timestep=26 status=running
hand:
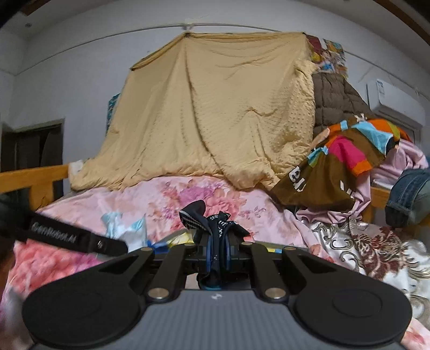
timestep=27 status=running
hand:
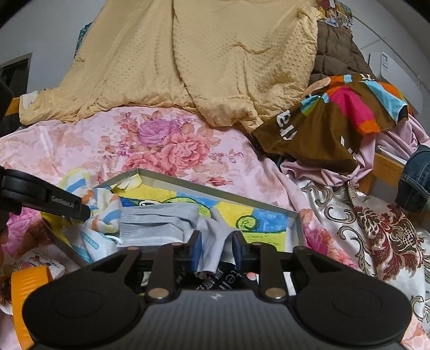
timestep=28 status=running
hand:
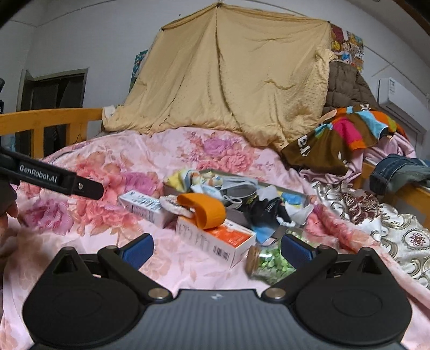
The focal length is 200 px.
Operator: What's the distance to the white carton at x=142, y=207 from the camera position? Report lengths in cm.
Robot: ~37 centimeters.
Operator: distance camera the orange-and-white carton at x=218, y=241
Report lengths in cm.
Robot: ~31 centimeters.
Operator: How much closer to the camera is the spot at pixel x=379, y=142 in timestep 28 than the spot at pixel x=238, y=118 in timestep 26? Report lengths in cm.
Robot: 48 centimeters.
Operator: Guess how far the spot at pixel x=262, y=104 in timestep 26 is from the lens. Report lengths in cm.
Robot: ~103 centimeters.
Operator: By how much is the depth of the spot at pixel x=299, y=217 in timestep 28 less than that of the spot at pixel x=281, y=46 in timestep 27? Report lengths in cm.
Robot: 23 centimeters.
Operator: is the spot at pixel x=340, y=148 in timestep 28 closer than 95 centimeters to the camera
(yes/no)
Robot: Yes.
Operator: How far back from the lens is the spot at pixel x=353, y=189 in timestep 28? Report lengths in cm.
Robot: ~60 centimeters.
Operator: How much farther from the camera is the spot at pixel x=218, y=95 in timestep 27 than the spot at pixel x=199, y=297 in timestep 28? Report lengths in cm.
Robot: 61 centimeters.
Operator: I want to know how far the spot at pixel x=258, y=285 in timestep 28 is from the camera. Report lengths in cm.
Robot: ~27 centimeters.
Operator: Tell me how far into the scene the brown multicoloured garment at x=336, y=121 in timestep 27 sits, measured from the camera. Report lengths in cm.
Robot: ~41 centimeters.
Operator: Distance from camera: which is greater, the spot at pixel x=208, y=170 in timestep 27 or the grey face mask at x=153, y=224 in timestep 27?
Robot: The spot at pixel x=208, y=170 in timestep 27.
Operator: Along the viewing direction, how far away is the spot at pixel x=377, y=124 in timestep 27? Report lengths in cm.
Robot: ~36 centimeters.
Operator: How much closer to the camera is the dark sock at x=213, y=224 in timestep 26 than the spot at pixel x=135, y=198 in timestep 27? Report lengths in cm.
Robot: 23 centimeters.
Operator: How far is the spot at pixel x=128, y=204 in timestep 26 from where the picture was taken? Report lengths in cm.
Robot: ~67 centimeters.
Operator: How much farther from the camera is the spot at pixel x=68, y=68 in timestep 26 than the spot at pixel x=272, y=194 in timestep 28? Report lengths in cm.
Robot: 75 centimeters.
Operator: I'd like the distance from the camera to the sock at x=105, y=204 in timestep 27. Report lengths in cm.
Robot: ~20 centimeters.
